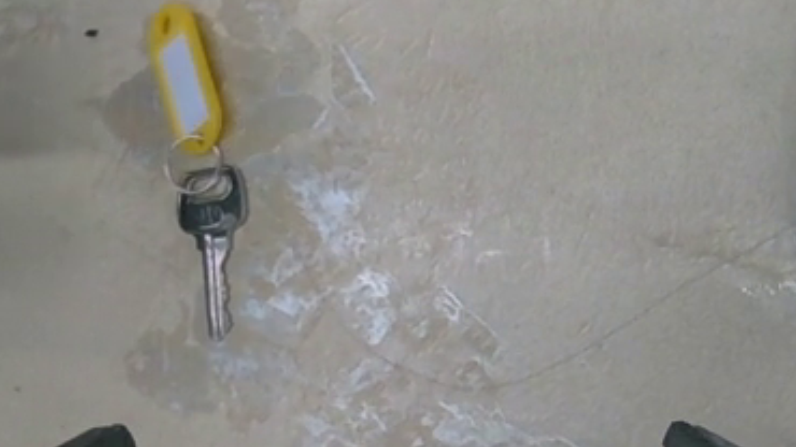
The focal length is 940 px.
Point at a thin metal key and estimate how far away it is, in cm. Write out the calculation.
Position in the image: (214, 205)
Opposite edges: (211, 170), (211, 338)
Span in pixels = 338 − 170 = 168 px
Real span ≈ 5.1 cm
Depth = focal length × real span / span in pixels = 940 × 5.1 / 168 = 28.5 cm
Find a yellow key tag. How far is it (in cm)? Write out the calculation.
Position in the image: (177, 44)
Opposite edges: (164, 7), (206, 153)
Span in pixels = √((206 − 164)² + (153 − 7)²) = 152 px
Real span ≈ 4.9 cm
Depth = focal length × real span / span in pixels = 940 × 4.9 / 152 = 30.3 cm
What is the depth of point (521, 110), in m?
0.245
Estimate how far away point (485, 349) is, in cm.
25.1
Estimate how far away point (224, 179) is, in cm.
28.5
